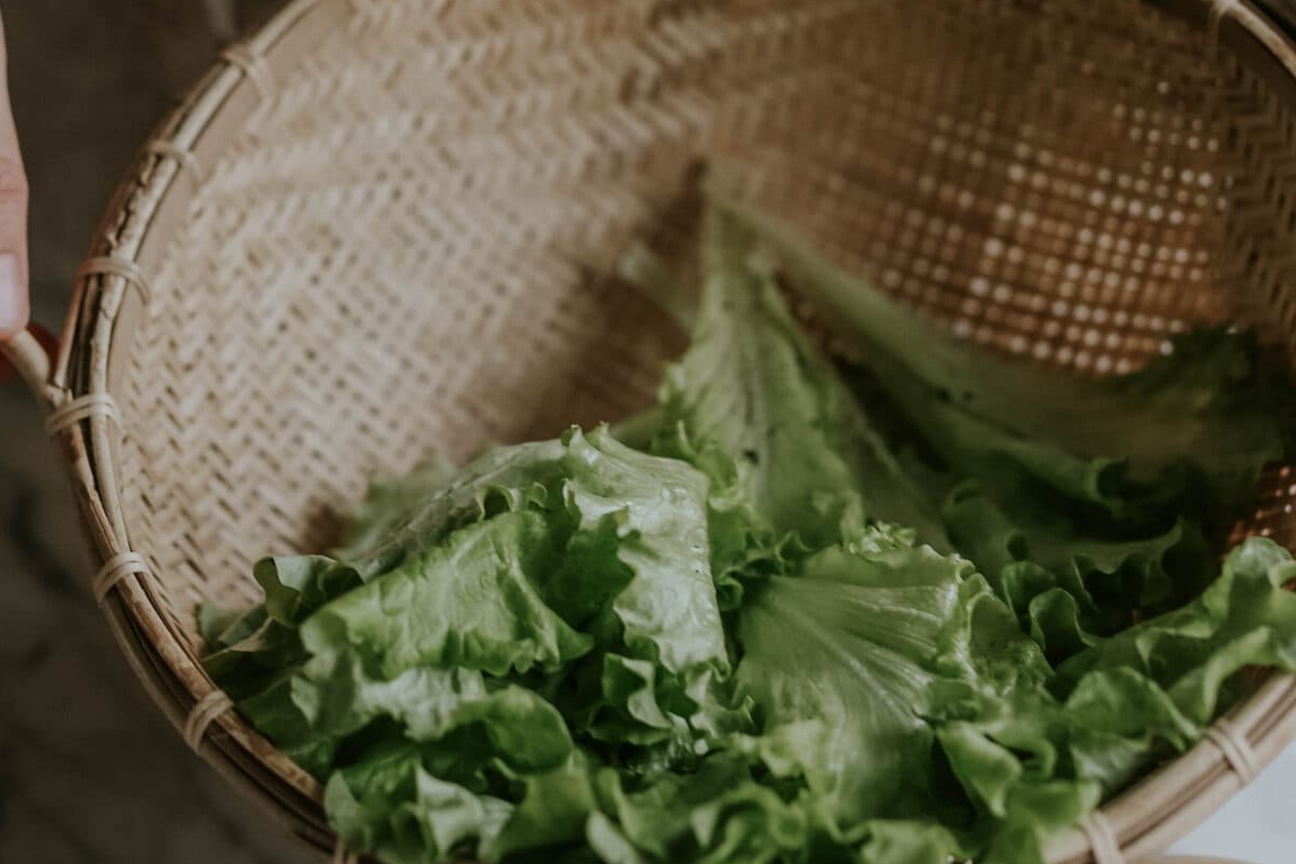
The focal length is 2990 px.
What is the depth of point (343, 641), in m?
0.56
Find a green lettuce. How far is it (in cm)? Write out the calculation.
Position in the image: (775, 671)
Endpoints: (348, 845), (1294, 434)
Apparent size = sqrt((1294 - 348)^2 + (845 - 434)^2) = 1031 px
Actual size ≈ 19.9 cm
Depth = focal length * actual size / apparent size = 2990 * 19.9 / 1031 = 57.7 cm
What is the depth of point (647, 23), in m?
0.76
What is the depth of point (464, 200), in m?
0.75
